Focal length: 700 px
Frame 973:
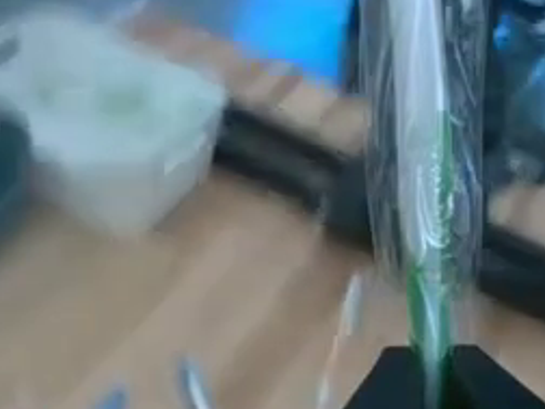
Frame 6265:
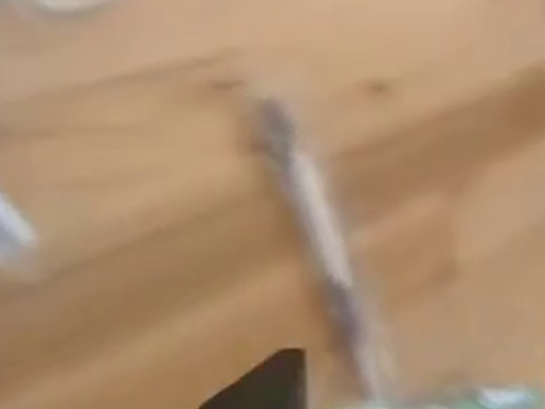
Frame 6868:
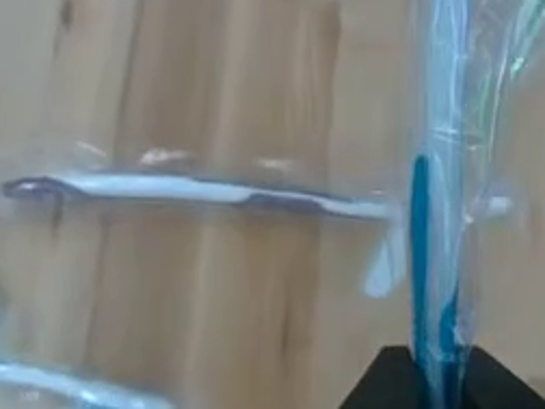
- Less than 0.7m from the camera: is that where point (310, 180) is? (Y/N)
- Y
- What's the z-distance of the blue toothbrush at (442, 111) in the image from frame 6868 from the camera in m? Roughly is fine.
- around 0.11m
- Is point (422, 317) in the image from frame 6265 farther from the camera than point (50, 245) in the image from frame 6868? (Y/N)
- Y
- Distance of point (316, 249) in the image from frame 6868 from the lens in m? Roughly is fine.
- around 0.27m
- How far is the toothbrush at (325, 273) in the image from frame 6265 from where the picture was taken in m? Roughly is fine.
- around 0.30m
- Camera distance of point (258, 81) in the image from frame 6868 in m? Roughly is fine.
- around 0.28m
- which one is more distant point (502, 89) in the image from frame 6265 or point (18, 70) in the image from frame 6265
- point (502, 89) in the image from frame 6265
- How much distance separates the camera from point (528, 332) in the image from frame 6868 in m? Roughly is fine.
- around 0.27m
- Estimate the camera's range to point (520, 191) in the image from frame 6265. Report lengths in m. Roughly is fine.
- around 0.39m
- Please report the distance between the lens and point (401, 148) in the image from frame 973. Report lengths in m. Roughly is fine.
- around 0.10m
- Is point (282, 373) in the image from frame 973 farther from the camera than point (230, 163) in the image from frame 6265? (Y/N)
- Y
